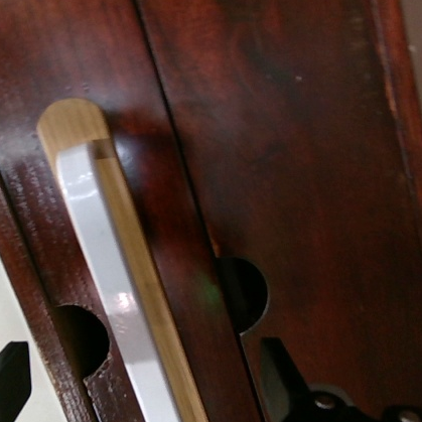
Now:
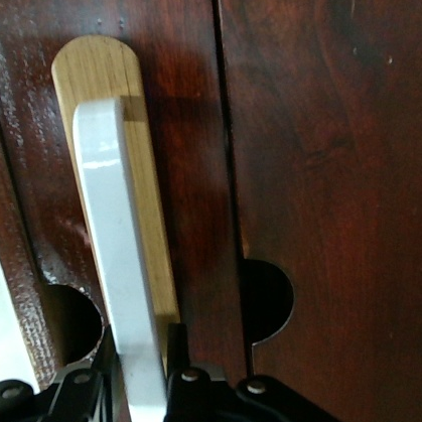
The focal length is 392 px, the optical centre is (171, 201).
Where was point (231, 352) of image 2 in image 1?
[223, 344]
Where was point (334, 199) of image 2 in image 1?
[282, 195]
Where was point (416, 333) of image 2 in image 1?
[384, 303]
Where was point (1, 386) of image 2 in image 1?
on the gripper
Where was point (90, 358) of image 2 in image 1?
[101, 370]
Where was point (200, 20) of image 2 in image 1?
[145, 74]
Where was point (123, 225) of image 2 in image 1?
[104, 235]
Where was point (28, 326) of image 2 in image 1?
[45, 348]
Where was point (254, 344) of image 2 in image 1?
[241, 334]
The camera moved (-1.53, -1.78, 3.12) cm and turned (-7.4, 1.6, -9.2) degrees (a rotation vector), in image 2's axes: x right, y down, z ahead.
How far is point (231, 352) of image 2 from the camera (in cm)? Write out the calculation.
In image 1: (223, 344)
Lens distortion: small
Corrected for the turn = (223, 344) rotated by (7.4, -1.6, 9.2) degrees = (192, 294)
Disparity in y = 294 − 352 = -58 px
Pixels from centre = 294 − 201 = 93 px
Depth = (focal length × move down − pixels from centre × move ahead) / disparity = (392 × (-1.78) − 93 × 3.12) / (-58) = (-697.76 − 290.16) / (-58) = -987.92 / (-58) = 17.0 cm
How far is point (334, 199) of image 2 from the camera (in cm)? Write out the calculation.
In image 1: (282, 195)
Lens distortion: small
Corrected for the turn = (282, 195) rotated by (7.4, -1.6, 9.2) degrees = (275, 161)
Disparity in x = 275 − 334 = -59 px
Pixels from centre = 275 − 171 = 104 px
Depth = (focal length × move right − pixels from centre × move ahead) / disparity = (392 × (-1.53) − 104 × 3.12) / (-59) = (-599.76 − 324.48) / (-59) = -924.24 / (-59) = 15.7 cm
